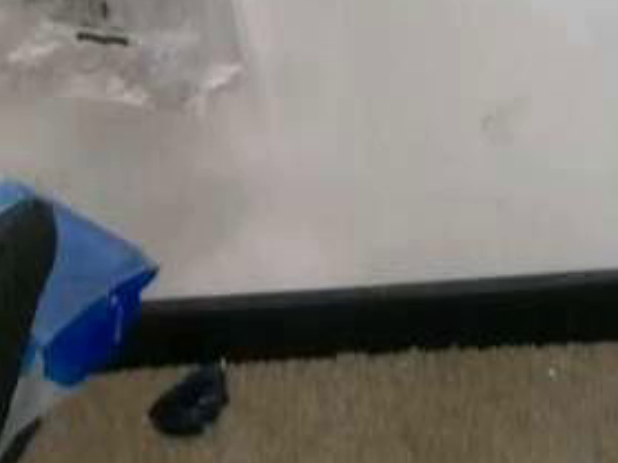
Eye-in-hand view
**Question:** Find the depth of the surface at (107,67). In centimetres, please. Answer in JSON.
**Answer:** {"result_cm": 44.5}

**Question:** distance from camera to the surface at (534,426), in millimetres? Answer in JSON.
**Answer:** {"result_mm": 526}

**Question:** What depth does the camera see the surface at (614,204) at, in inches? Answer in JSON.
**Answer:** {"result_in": 20.4}

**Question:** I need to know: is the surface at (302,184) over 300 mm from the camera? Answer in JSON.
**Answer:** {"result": true}

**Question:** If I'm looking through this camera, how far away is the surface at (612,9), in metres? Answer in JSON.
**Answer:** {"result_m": 0.449}

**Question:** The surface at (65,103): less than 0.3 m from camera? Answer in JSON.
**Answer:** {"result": false}

